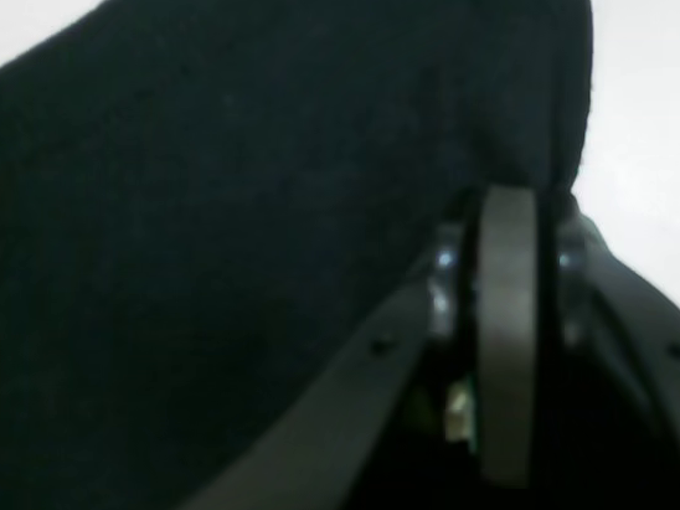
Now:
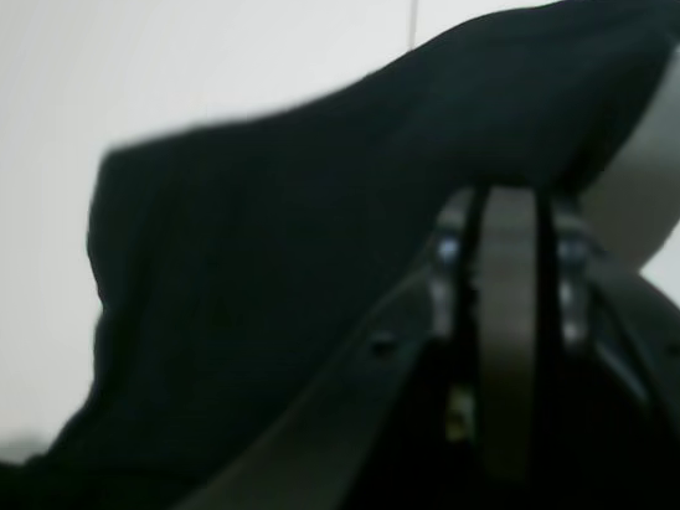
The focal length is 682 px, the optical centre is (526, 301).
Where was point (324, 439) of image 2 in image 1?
on the gripper
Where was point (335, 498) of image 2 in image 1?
on the gripper
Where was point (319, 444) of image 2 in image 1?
on the gripper
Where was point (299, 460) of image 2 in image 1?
on the gripper
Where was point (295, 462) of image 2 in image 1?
on the gripper
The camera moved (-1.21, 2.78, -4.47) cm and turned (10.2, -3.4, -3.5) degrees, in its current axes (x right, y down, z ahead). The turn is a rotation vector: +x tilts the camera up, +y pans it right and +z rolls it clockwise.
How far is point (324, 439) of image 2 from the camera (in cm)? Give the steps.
Same point in image 1: it moves with the camera, so can't triangulate
Depth ≈ 7.2 cm
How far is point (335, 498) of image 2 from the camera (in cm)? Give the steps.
Same point in image 1: it moves with the camera, so can't triangulate
Depth ≈ 6.3 cm
